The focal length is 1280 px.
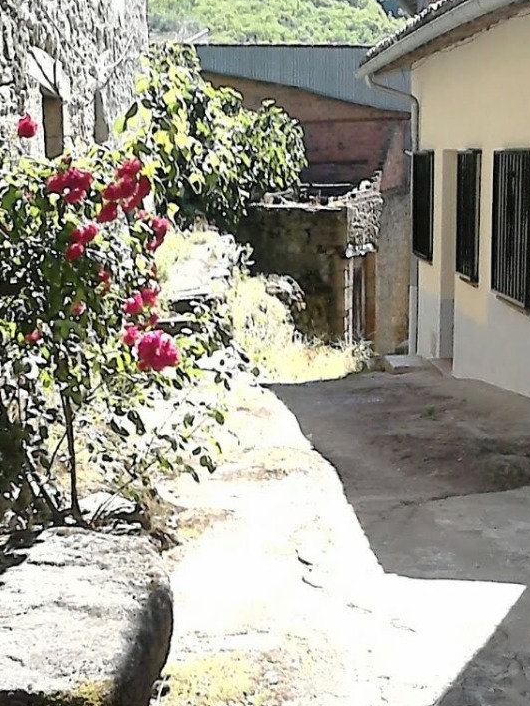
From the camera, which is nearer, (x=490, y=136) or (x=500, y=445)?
(x=500, y=445)

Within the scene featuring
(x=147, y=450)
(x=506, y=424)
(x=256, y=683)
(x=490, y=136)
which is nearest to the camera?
(x=256, y=683)

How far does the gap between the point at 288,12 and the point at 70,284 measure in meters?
44.6

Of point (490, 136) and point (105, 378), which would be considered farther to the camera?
point (490, 136)

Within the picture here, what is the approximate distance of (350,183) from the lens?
995 inches

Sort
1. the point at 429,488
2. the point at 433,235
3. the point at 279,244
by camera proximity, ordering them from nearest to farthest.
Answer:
the point at 429,488 < the point at 433,235 < the point at 279,244

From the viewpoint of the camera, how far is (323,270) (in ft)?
56.7

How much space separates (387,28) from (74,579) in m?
46.5

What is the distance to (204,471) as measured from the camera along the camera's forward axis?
6.72 meters

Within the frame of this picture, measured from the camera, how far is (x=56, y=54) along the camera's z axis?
717 cm

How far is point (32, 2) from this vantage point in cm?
633

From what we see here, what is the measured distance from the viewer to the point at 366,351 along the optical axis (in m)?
16.1

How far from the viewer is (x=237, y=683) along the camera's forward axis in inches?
159

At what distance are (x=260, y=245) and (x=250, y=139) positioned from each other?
141 centimetres

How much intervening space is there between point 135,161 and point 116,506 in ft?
4.26

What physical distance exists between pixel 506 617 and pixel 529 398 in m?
4.70

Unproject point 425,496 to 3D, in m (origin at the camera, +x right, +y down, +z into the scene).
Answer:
(0.82, 0.73, 6.48)

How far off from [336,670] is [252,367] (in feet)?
11.1

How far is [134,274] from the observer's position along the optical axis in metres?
4.72

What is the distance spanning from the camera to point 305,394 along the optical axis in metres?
9.95

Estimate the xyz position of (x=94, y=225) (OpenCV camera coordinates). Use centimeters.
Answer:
(-56, -42, 429)

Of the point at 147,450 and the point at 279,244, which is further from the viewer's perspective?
the point at 279,244

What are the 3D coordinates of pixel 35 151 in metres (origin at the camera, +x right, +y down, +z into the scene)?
(-1.11, -0.97, 6.30)
